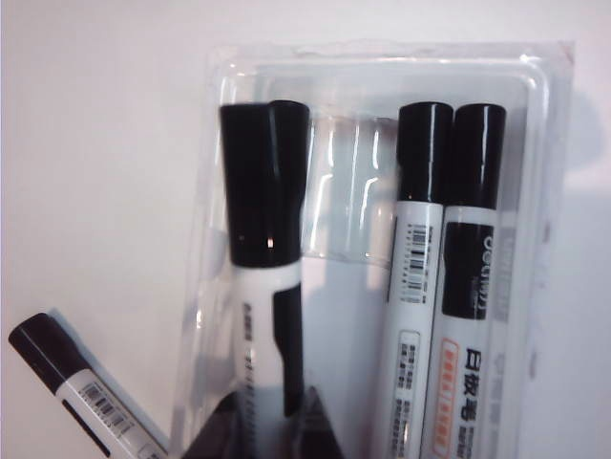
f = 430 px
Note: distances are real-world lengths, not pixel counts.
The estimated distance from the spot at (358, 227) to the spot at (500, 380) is 2.4 inches.
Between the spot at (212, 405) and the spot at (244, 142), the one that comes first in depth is the spot at (244, 142).
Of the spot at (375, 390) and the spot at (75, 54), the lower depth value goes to the spot at (375, 390).
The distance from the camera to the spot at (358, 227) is 5.7 inches.
